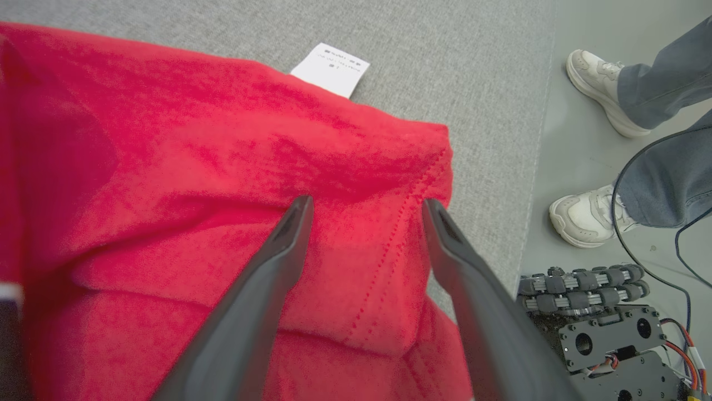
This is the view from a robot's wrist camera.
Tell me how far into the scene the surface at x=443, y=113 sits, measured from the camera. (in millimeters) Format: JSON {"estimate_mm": 152}
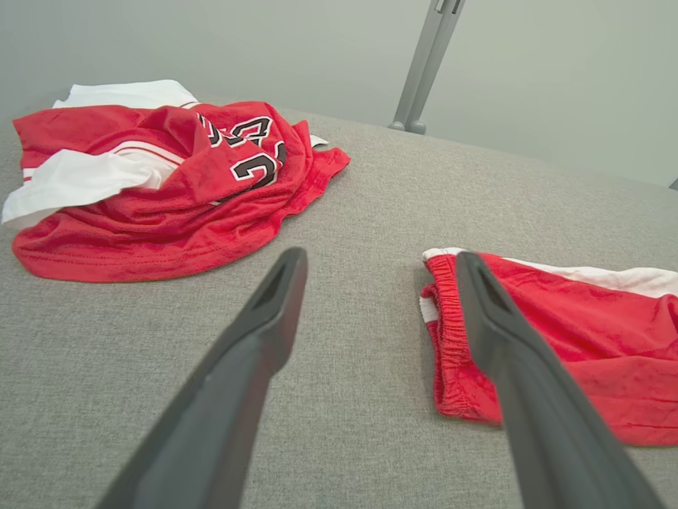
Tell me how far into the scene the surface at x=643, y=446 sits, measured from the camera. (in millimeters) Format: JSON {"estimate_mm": 249}
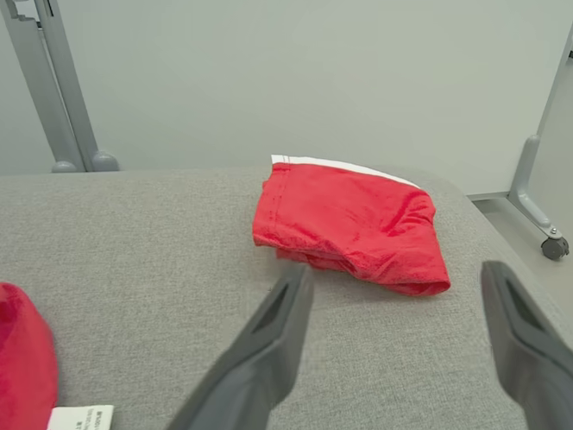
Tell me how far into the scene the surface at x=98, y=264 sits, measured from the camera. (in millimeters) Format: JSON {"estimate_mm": 364}
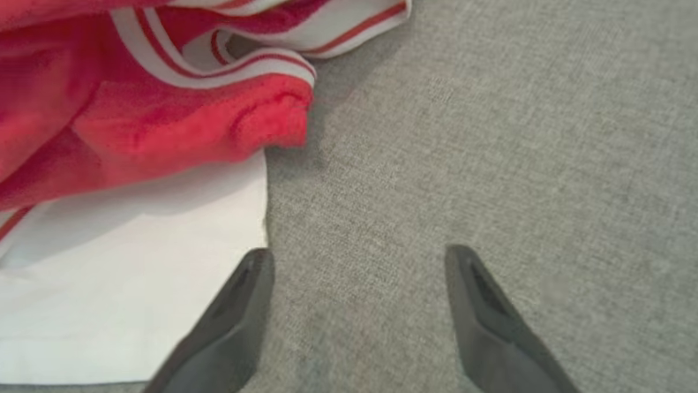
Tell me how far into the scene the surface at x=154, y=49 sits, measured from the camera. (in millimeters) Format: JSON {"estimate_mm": 147}
